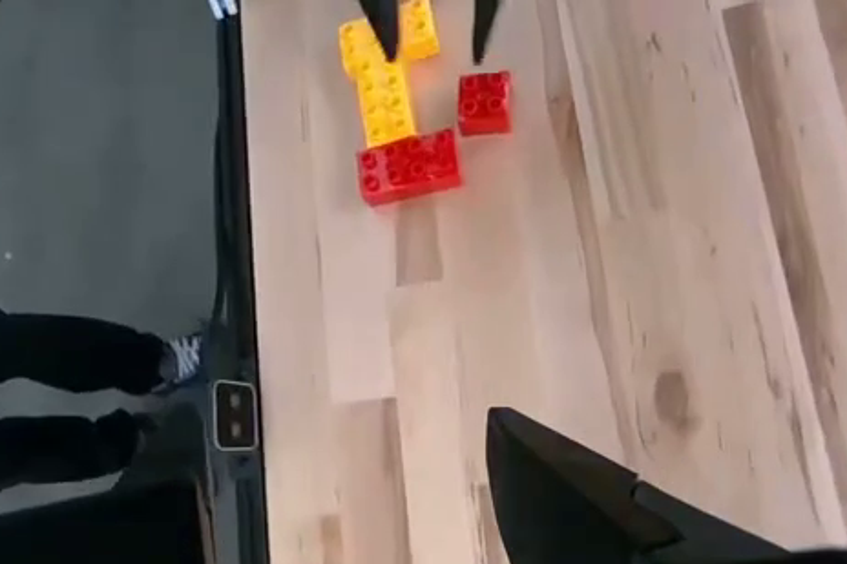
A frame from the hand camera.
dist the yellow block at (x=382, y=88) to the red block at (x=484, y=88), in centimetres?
6.7 centimetres

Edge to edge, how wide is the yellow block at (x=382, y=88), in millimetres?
33 millimetres

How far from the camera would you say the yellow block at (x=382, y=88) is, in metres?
0.388 metres

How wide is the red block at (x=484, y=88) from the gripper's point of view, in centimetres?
3.1 centimetres

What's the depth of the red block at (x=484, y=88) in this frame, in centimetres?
36.6 centimetres

